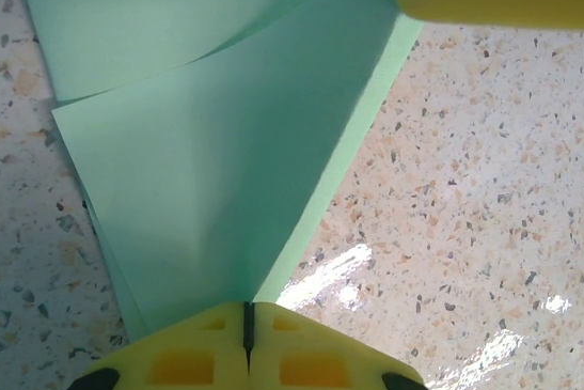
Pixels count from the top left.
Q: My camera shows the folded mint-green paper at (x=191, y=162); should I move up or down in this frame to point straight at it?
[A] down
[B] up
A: [B]
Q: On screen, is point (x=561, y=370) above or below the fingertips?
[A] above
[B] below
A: [B]
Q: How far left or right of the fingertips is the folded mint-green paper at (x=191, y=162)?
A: left by 1.4 cm
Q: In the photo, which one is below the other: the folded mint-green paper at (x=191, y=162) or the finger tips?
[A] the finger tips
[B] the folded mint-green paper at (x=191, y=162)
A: [A]
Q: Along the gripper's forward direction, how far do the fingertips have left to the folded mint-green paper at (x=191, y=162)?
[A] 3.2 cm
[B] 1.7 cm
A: [B]
